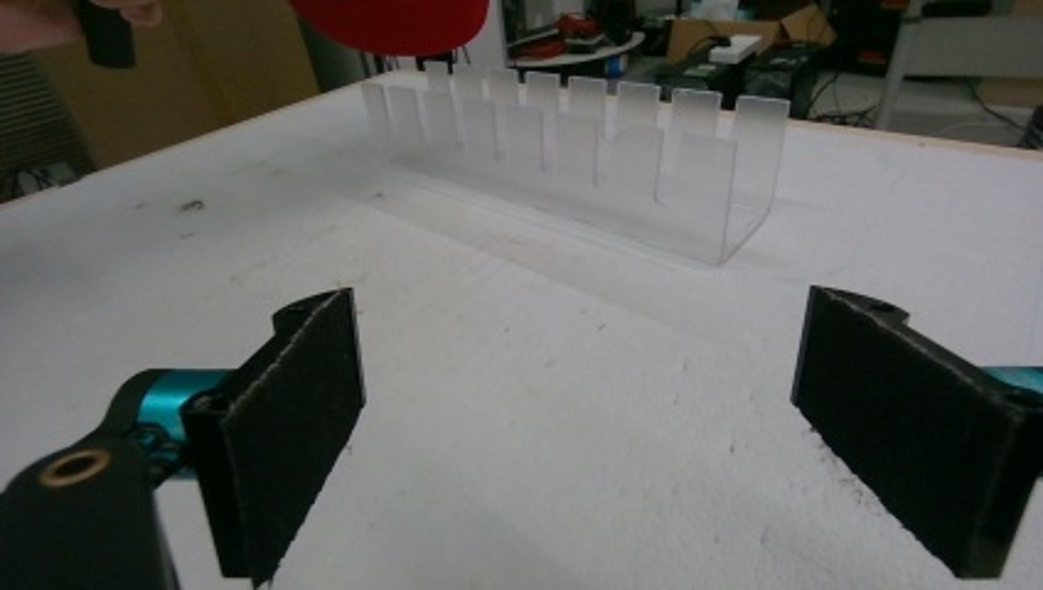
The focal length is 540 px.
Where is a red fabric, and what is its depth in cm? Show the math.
Position in the image: (389, 28)
Edges: (316, 28), (478, 28)
Size in pixels = 478 - 316 = 162 px
Actual size ~ 10.2 cm
Depth = focal length * actual size / size in pixels = 540 * 10.2 / 162 = 34.0 cm
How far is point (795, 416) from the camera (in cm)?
19.4
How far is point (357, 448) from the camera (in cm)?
20.7
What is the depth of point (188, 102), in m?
1.573
